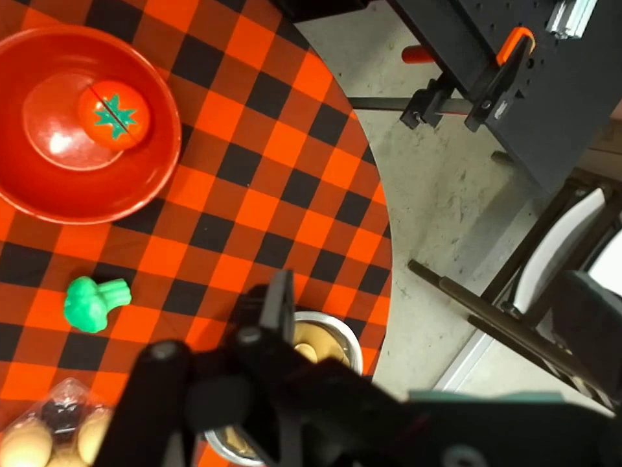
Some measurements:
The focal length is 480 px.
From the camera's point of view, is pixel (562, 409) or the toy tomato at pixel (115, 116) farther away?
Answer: the toy tomato at pixel (115, 116)
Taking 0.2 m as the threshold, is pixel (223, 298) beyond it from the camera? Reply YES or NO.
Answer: YES
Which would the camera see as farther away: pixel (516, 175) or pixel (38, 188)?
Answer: pixel (516, 175)
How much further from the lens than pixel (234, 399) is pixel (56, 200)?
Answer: 0.320 m
